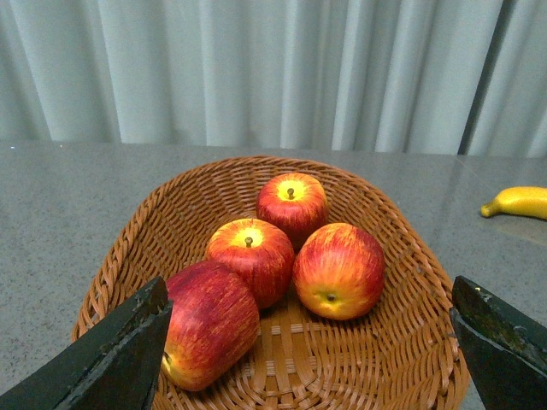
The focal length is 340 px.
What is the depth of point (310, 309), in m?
0.26
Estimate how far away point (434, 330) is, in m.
0.21
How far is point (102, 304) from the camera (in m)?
0.20
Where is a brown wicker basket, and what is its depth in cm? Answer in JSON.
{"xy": [394, 358], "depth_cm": 22.6}
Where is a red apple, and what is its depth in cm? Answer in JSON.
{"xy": [249, 245], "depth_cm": 25.2}
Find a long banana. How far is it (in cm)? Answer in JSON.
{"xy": [525, 201], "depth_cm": 42.8}
